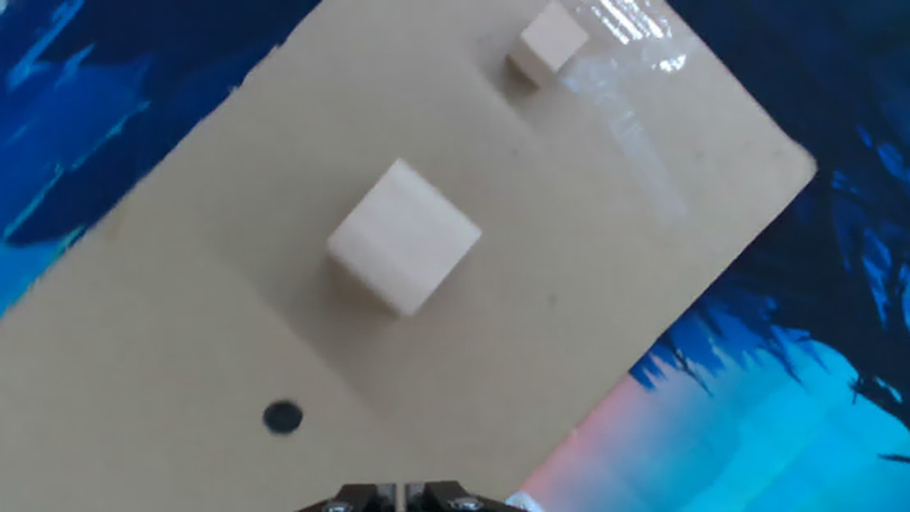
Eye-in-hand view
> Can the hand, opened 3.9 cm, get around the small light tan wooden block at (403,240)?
No
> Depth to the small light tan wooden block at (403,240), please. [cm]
The depth of the small light tan wooden block at (403,240) is 39.3 cm.
